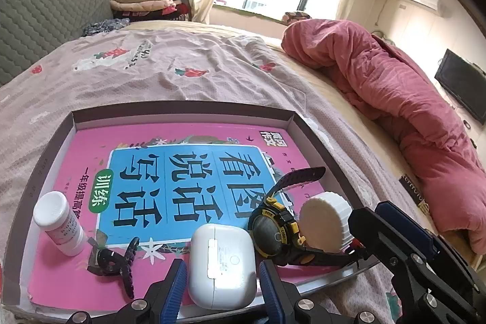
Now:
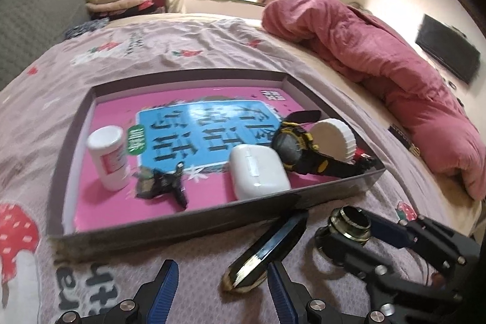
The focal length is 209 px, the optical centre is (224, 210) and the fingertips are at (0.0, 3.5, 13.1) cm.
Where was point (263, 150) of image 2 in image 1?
[234, 235]
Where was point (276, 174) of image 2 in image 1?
[239, 276]
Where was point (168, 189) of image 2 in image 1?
[116, 272]
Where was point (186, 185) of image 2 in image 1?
[139, 267]
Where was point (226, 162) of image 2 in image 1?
[189, 241]
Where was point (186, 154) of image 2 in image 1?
[148, 221]
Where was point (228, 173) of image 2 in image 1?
[188, 260]
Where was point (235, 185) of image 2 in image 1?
[189, 282]
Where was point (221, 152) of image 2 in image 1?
[188, 224]
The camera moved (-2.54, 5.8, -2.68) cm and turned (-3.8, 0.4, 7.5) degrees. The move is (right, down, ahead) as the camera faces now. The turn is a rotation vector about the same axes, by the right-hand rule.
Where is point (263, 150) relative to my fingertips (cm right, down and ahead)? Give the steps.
Match in image 1: (234, 235)
Lens distortion: small
Corrected for the turn = (234, 235) rotated by (3.8, -0.4, -7.5) degrees = (235, 220)
Shift in y = 220 − 150 = 70 px
Pixels from centre = 220 − 210 = 10 px
Depth = (focal length × move down − pixels from centre × move ahead) ÷ shift = (209 × 5.8 − 10 × (-2.68)) ÷ 70 = (1212.2 − (-26.8)) ÷ 70 = 1239 ÷ 70 = 17.7 cm
Right of the camera ≈ 3.4 cm
Down from the camera ≈ -5.3 cm
Offset = (right, down, depth) − fingertips = (3.4, -5.3, 17.7) − (0.0, 3.5, 13.1) = (3.4, -8.8, 4.6) cm
Is that point where the fingertips would close? no
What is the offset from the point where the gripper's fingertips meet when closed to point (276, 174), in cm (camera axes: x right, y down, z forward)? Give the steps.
Match in image 1: (239, 276)
Lens distortion: small
Corrected for the turn = (239, 276) rotated by (3.8, -0.4, -7.5) degrees = (245, 259)
Shift in y = 259 − 174 = 85 px
Pixels from centre = 259 − 210 = 49 px
Depth = (focal length × move down − pixels from centre × move ahead) ÷ shift = (209 × 5.8 − 49 × (-2.68)) ÷ 85 = (1212.2 − (-131.32)) ÷ 85 = 1343.52 ÷ 85 = 15.8 cm
Right of the camera = (x − centre x) × depth ÷ focal length = (276 − 224) × 15.8 ÷ 209 = 3.9 cm
Down from the camera = (y − centre y) × depth ÷ focal length = (174 − 210) × 15.8 ÷ 209 = -2.7 cm
Offset = (right, down, depth) − fingertips = (3.9, -2.7, 15.8) − (0.0, 3.5, 13.1) = (3.9, -6.2, 2.7) cm
Is that point where the fingertips would close? no
